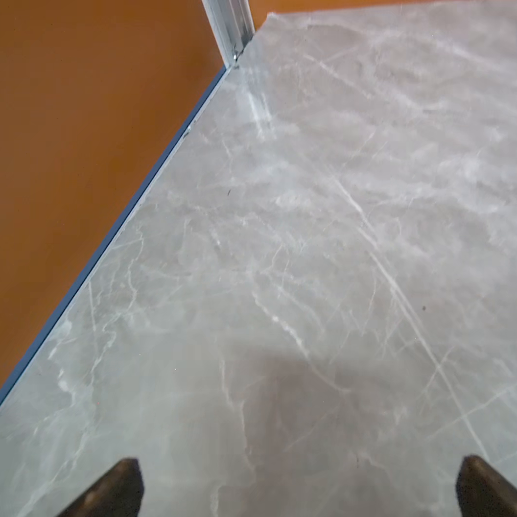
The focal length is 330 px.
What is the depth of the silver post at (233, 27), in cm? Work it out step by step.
Real size ≈ 5.4 cm
Edges: (214, 34), (253, 21)
Size in pixels = sqrt((253 - 214)^2 + (34 - 21)^2) = 41 px
Depth = focal length * real size / size in pixels = 330 * 5.4 / 41 = 43.5 cm
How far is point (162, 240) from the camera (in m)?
0.252
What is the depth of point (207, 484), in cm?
16.2
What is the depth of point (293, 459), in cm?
16.0
